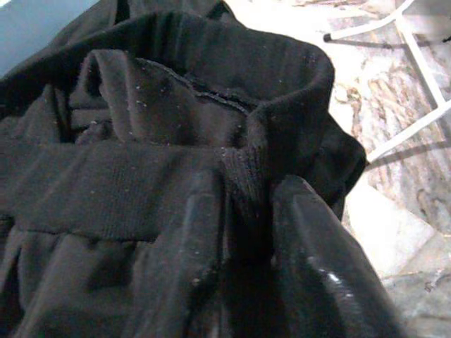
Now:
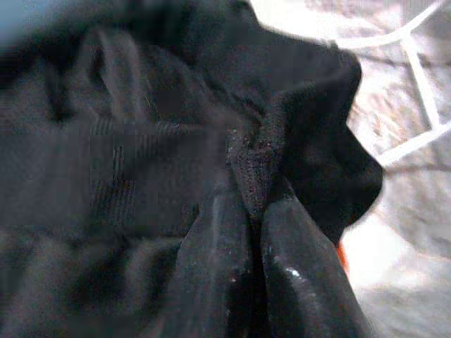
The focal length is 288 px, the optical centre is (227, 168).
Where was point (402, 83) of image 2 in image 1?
[402, 65]
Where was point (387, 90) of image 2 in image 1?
[388, 73]
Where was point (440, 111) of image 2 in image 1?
[445, 88]
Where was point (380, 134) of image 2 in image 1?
[386, 119]
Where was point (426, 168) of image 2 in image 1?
[438, 147]
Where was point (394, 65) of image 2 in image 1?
[392, 49]
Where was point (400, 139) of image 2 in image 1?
[408, 120]
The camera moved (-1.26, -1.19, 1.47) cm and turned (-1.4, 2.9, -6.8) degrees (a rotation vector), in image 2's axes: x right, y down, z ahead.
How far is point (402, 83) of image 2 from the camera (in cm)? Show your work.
Same point in image 1: (402, 65)
Lens distortion: small
Corrected for the turn = (402, 65) rotated by (1.4, -2.9, 6.8) degrees = (395, 80)
Shift in x = 395 − 402 = -7 px, too small to triangulate
Estimated depth ≈ 94.8 cm
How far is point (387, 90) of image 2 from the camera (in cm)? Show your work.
Same point in image 1: (388, 73)
Lens distortion: small
Corrected for the turn = (388, 73) rotated by (1.4, -2.9, 6.8) degrees = (381, 86)
Shift in x = 381 − 387 = -6 px, too small to triangulate
Estimated depth ≈ 93.8 cm
